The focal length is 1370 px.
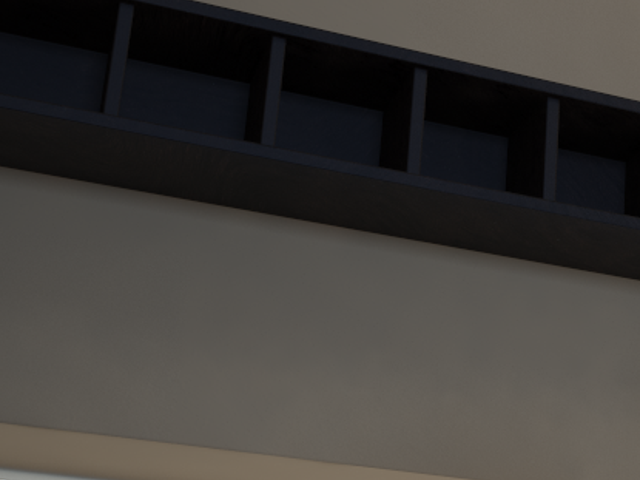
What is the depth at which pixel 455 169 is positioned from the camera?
2.17 metres

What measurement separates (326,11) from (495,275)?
50 cm

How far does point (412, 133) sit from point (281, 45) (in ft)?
0.73

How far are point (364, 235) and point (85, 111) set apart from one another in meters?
0.49

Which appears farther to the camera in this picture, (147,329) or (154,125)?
(147,329)

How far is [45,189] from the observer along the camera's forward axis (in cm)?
204

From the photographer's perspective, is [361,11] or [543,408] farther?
[361,11]

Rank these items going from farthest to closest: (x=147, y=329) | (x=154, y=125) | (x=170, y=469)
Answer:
(x=170, y=469) → (x=147, y=329) → (x=154, y=125)

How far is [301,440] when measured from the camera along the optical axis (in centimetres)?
200

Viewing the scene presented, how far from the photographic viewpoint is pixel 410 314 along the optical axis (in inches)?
83.0

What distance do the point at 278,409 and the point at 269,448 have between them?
6cm

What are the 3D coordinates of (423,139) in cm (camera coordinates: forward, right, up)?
(218, 16, 16)

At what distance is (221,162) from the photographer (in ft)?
6.36

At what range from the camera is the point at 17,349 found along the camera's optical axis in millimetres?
1955

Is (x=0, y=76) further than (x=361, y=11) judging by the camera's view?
No

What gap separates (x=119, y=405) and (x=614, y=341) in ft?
2.59

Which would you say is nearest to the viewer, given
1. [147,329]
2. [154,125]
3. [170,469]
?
[154,125]

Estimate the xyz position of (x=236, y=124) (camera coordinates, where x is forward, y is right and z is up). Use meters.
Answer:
(2.11, -0.12, 0.17)

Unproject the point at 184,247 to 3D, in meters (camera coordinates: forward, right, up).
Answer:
(2.06, -0.20, -0.01)

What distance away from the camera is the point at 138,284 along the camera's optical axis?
2.02 meters

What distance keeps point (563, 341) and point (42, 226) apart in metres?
0.81

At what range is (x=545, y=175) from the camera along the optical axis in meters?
2.02

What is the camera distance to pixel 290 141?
2121 mm
